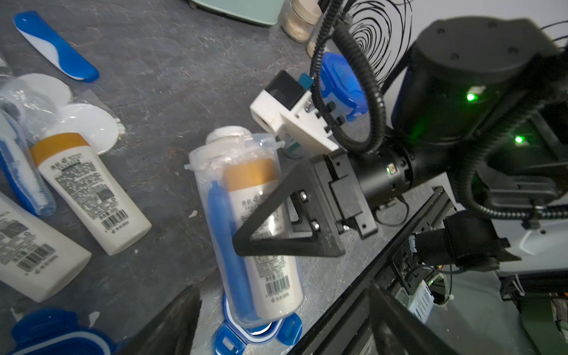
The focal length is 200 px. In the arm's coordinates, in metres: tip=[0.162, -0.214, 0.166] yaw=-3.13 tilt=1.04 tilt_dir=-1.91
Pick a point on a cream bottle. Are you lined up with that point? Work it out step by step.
Cream bottle: at (277, 282)
Going straight down, the gripper lands at: (231, 290)
Gap right in the image ≈ 0.029 m
Gap up in the image ≈ 0.005 m
Image right, in the arm's axes = (cos(yaw), sin(yaw)) = (cos(-3.13), sin(-3.13)) = (-1.000, -0.012)
Image up, in the arm's axes = (-sin(yaw), cos(yaw)) = (0.012, -1.000)
Move = gap right × image right + gap up × image up = 0.029 × (-1.000, -0.012) + 0.005 × (0.012, -1.000) = (-0.029, -0.005) m
New position = tip + move = (0.162, -0.214) + (-0.029, -0.005) = (0.133, -0.219) m
Length of the move = √((-0.029)² + (-0.005)²) = 0.029 m
Lined up (within 0.02 m)? 0.029 ≥ 0.02, so no
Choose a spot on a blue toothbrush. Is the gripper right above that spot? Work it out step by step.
Blue toothbrush: at (227, 234)
Going straight down, the gripper lands at: (231, 290)
Gap right in the image ≈ -0.012 m
Gap up in the image ≈ 0.037 m
Image right, in the arm's axes = (cos(yaw), sin(yaw)) = (cos(-3.13), sin(-3.13)) = (-1.000, -0.012)
Image up, in the arm's axes = (-sin(yaw), cos(yaw)) = (0.012, -1.000)
Move = gap right × image right + gap up × image up = -0.012 × (-1.000, -0.012) + 0.037 × (0.012, -1.000) = (0.012, -0.037) m
New position = tip + move = (0.162, -0.214) + (0.012, -0.037) = (0.174, -0.251) m
Length of the move = √(0.012² + (-0.037)²) = 0.039 m
Lined up (within 0.02 m)? 0.039 ≥ 0.02, so no
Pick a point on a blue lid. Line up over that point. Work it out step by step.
Blue lid: at (233, 337)
Going straight down, the gripper lands at: (231, 290)
Gap right in the image ≈ 0.032 m
Gap up in the image ≈ -0.043 m
Image right, in the arm's axes = (cos(yaw), sin(yaw)) = (cos(-3.13), sin(-3.13)) = (-1.000, -0.012)
Image up, in the arm's axes = (-sin(yaw), cos(yaw)) = (0.012, -1.000)
Move = gap right × image right + gap up × image up = 0.032 × (-1.000, -0.012) + (-0.043) × (0.012, -1.000) = (-0.033, 0.043) m
New position = tip + move = (0.162, -0.214) + (-0.033, 0.043) = (0.129, -0.171) m
Length of the move = √((-0.033)² + 0.043²) = 0.054 m
Lined up before moving (within 0.02 m)? 0.054 ≥ 0.02, so no
